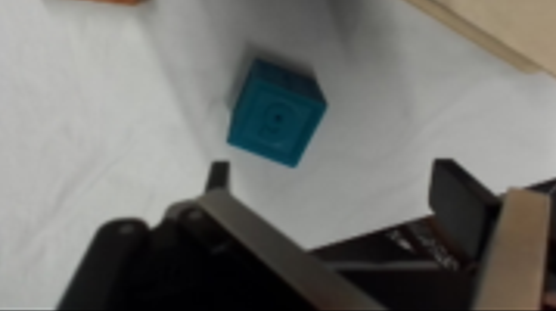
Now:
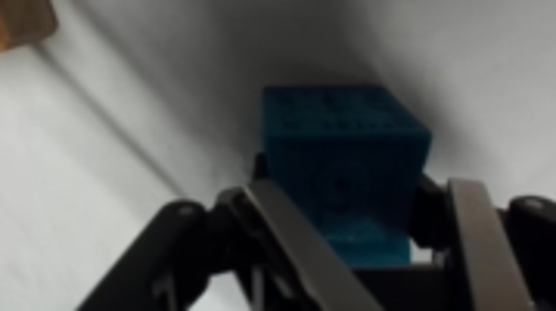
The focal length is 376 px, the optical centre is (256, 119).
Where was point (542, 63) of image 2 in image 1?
[396, 94]
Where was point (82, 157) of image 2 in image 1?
[137, 71]
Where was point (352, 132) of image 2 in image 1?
[289, 94]
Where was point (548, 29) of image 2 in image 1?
[402, 77]
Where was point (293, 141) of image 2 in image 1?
[261, 90]
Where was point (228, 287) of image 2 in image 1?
[195, 174]
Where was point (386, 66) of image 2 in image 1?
[319, 72]
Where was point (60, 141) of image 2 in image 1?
[128, 58]
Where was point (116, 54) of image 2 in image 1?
[178, 20]
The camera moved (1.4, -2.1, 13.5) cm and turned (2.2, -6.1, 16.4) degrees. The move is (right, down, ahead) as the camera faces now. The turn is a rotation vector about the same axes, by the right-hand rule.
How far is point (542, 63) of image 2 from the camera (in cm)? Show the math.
In image 1: (396, 94)
Lens distortion: small
Without the rotation = (396, 94) rotated by (-2.2, 6.1, -16.4) degrees = (431, 62)
Parallax in x = 431 − 542 = -111 px
Pixels from centre = 431 − 256 = 175 px
Depth = (focal length × move right − pixels from centre × move ahead) / parallax = (376 × 1.4 − 175 × 13.5) / (-111) = (526.4 − 2362.5) / (-111) = -1836.1 / (-111) = 16.5 cm
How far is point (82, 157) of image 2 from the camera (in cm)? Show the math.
In image 1: (137, 71)
Lens distortion: small
Without the rotation = (137, 71) rotated by (-2.2, 6.1, -16.4) degrees = (173, 115)
Parallax in x = 173 − 82 = 91 px
Pixels from centre = 173 − 256 = -83 px
Depth = (focal length × move right − pixels from centre × move ahead) / parallax = (376 × 1.4 − (-83) × 13.5) / 91 = (526.4 − (-1120.5)) / 91 = 1646.9 / 91 = 18.1 cm
